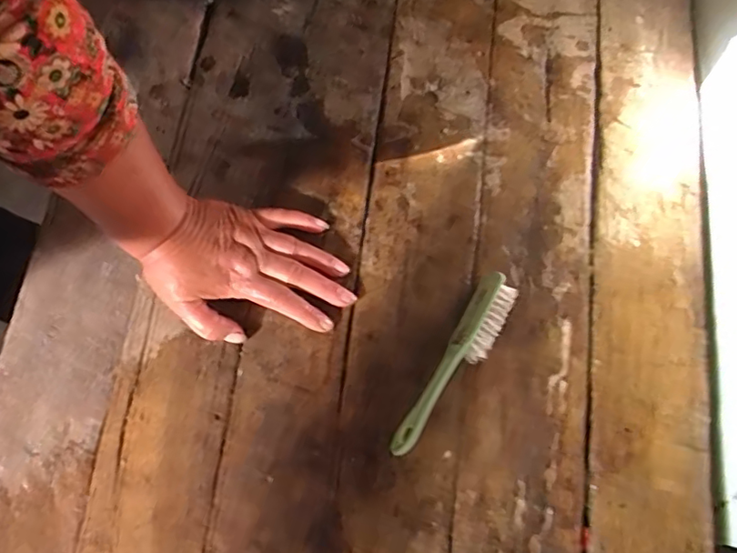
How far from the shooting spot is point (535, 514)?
16.88 inches

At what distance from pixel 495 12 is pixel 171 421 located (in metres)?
0.473

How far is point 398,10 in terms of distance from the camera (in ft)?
1.845

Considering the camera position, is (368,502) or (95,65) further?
(368,502)

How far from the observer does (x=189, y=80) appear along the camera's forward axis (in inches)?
21.68

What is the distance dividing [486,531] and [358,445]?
0.372 ft

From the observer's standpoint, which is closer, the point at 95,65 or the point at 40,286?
the point at 95,65

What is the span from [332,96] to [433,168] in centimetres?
11.9

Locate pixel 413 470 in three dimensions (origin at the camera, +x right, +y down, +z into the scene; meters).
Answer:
(0.034, 0.147, 0.434)

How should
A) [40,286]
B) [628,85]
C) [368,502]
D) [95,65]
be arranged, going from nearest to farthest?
1. [95,65]
2. [368,502]
3. [40,286]
4. [628,85]

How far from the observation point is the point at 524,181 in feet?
1.646

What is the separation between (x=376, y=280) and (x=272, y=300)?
88 millimetres

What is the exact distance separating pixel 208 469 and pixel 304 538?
88 mm

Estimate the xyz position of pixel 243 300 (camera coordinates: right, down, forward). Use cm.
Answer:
(-10.0, 1.9, 46.1)

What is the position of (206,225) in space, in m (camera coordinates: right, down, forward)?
(-0.130, -0.041, 0.459)

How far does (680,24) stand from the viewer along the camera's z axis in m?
0.519

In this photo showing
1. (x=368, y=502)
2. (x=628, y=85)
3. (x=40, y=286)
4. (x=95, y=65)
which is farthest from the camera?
(x=628, y=85)

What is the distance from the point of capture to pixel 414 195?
0.497 m

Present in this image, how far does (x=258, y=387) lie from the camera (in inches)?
17.89

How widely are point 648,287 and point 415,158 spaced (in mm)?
223

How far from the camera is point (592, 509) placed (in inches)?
16.93

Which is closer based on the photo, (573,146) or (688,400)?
(688,400)

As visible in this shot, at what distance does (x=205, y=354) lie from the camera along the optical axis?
0.465m
